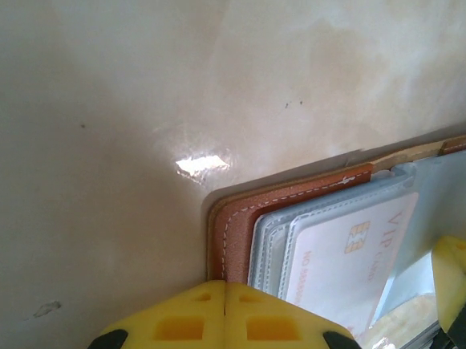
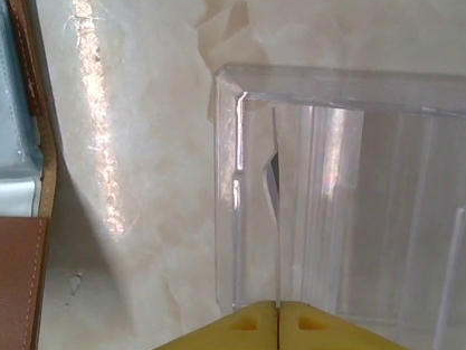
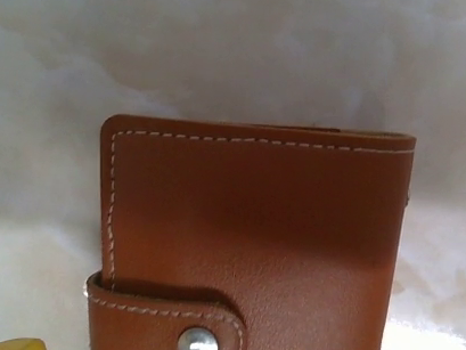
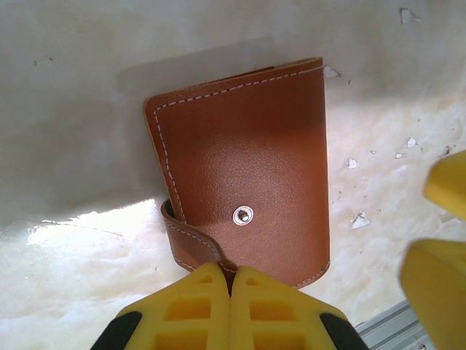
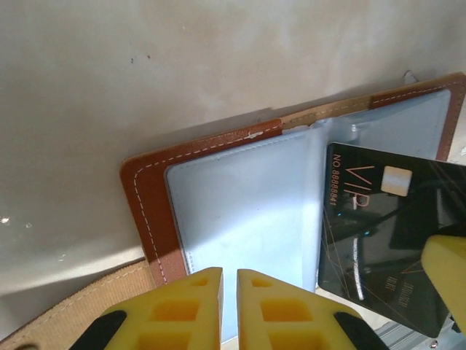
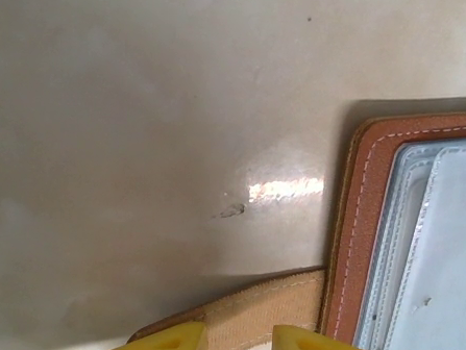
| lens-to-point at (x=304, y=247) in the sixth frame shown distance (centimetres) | 10.3 |
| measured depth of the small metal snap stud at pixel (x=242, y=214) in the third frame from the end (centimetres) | 11.8 |
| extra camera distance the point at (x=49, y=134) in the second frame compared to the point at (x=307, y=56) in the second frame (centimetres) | 3.2 |
